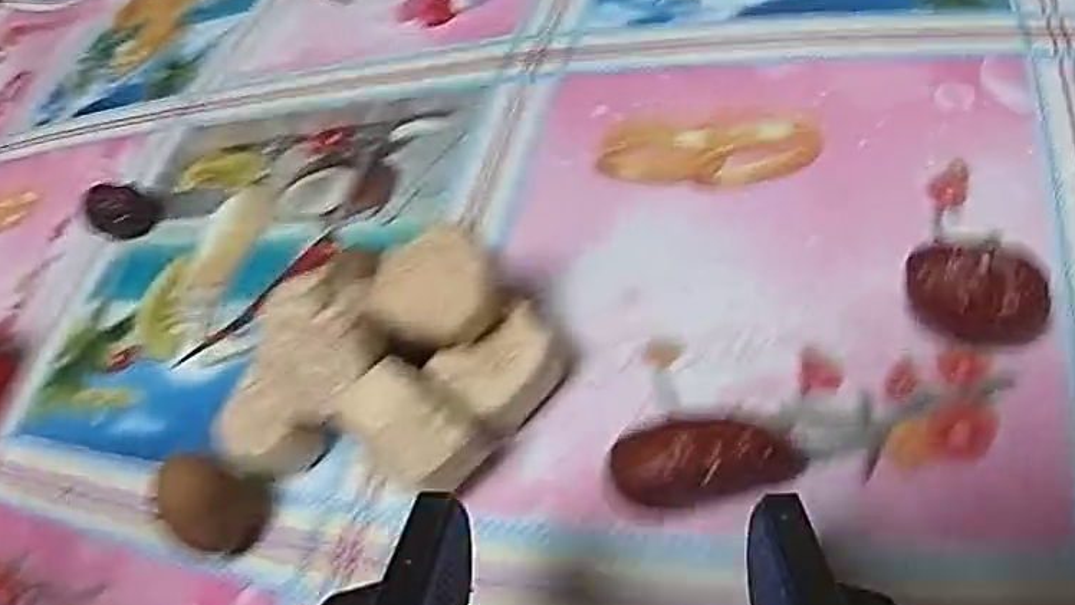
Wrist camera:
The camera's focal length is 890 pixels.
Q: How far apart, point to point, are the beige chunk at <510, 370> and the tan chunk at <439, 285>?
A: I get 0.02 m.
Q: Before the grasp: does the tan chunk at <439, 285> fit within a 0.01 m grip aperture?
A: no
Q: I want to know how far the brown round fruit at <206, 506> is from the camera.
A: About 0.16 m.
